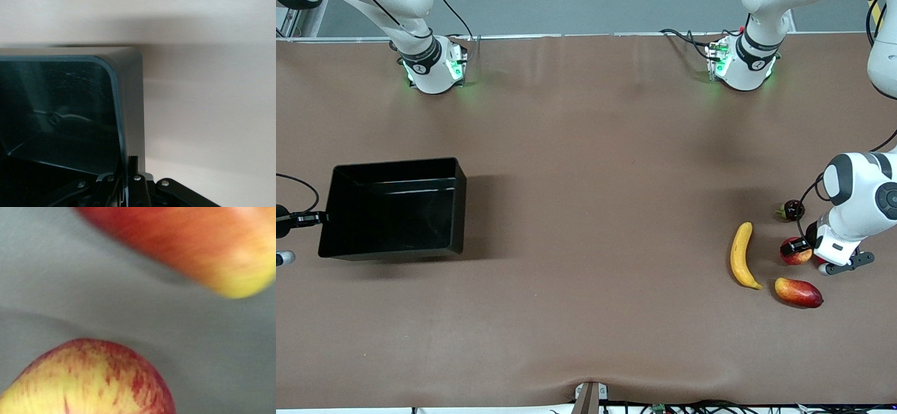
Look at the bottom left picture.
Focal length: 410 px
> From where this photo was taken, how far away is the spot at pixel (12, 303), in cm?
19.3 centimeters
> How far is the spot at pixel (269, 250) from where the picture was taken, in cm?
15.6 centimeters
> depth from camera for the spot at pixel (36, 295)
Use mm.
194 millimeters
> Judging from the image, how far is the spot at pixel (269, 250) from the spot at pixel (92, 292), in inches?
3.3 inches
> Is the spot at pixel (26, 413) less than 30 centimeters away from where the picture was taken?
yes
